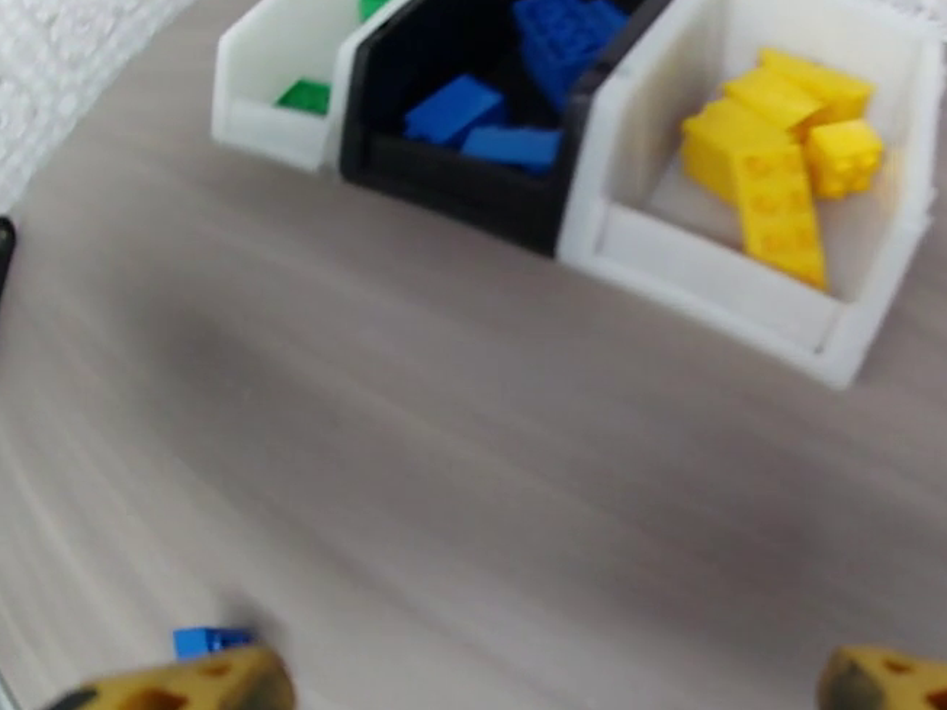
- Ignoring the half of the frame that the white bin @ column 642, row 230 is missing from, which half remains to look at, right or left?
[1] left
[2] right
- 2
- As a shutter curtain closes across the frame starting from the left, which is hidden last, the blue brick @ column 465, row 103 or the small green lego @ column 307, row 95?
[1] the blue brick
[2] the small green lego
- 1
